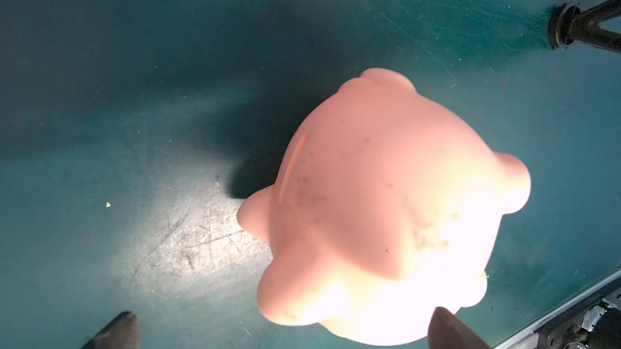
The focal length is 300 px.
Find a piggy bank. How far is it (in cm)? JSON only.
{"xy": [375, 218], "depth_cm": 10.2}
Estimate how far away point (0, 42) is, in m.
0.126
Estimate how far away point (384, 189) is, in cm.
10.2
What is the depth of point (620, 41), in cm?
22.1
